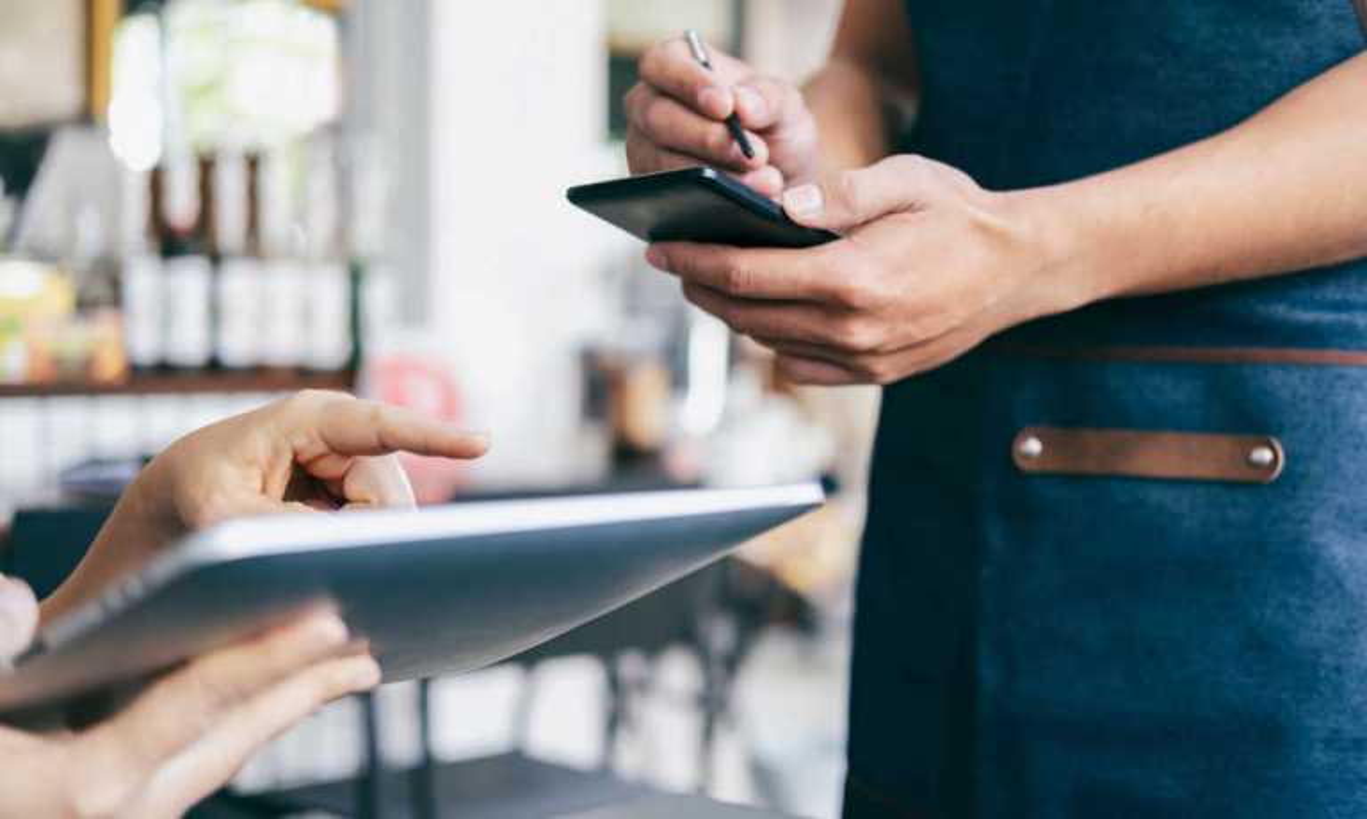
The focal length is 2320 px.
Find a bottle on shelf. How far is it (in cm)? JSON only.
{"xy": [326, 264], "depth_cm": 277.0}
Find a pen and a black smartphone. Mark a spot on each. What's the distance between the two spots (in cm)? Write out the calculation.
Pen: pixel (732, 118), depth ≈ 112.7 cm
Black smartphone: pixel (695, 210), depth ≈ 101.2 cm
Difference across the image ≈ 5.8 cm
Depth difference = 112.7 − 101.2 = 11.5 cm
Straight-line distance = √(difference across the image² + depth difference²) = √(5.8² + 11.5²) = 12.9 cm
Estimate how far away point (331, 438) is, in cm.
98.7
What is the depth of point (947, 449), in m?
1.166
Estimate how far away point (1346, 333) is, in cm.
107.3
